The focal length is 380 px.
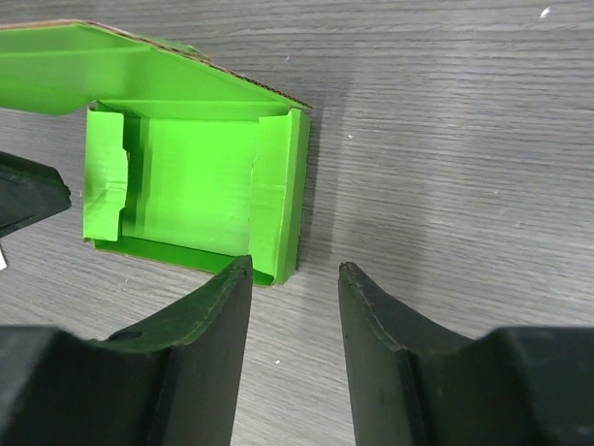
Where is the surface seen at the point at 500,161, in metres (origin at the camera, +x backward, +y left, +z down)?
(-0.159, -0.086, -0.026)

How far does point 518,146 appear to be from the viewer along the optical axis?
0.156 metres

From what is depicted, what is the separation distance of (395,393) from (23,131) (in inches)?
12.73

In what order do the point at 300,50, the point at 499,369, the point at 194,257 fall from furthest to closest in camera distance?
the point at 194,257
the point at 300,50
the point at 499,369

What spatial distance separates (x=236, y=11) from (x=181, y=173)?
0.308ft

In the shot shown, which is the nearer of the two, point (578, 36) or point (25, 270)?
point (578, 36)

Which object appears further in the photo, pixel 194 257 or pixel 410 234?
pixel 194 257

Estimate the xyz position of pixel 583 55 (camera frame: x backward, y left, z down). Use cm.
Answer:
(-14.5, -11.1, -6.5)

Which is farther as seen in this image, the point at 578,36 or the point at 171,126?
the point at 171,126

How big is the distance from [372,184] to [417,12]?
0.259 ft

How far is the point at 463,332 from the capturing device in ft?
0.557

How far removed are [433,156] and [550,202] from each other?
5.0 cm

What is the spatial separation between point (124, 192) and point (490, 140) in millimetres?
190

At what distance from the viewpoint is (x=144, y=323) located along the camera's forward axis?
0.276 feet

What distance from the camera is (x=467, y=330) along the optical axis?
169mm

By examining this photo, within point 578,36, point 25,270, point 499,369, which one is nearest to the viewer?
point 499,369

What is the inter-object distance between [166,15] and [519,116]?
0.648 ft

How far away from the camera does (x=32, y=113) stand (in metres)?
0.273

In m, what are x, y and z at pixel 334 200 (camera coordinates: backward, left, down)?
(-0.189, -0.019, -0.011)

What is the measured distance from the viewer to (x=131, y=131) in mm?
233

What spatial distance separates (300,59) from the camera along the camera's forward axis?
0.625 ft

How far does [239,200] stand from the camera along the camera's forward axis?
0.685 ft

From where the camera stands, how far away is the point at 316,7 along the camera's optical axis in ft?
0.608
